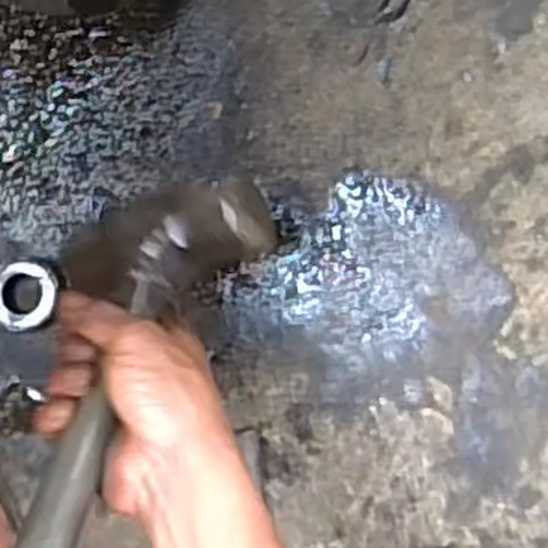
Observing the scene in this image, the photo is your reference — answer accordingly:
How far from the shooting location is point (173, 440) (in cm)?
45.3

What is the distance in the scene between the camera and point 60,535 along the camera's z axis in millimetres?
444

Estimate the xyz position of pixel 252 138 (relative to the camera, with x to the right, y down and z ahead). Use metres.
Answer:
(-0.015, -0.098, 0.672)

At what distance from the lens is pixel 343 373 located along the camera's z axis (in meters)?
0.667

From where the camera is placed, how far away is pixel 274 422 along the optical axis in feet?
2.202

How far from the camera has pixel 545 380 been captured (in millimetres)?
650

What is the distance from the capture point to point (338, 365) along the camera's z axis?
66.7 cm

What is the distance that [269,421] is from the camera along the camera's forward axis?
67.2cm

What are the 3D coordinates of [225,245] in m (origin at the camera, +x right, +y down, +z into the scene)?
(-0.027, -0.017, 0.533)

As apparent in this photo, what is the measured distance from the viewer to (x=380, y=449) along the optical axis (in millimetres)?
663

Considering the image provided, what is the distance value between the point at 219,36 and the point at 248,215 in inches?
7.65

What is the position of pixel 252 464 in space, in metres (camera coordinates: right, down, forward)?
(-0.014, 0.126, 0.662)

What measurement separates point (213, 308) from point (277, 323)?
0.150 ft

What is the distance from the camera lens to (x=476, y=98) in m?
0.656
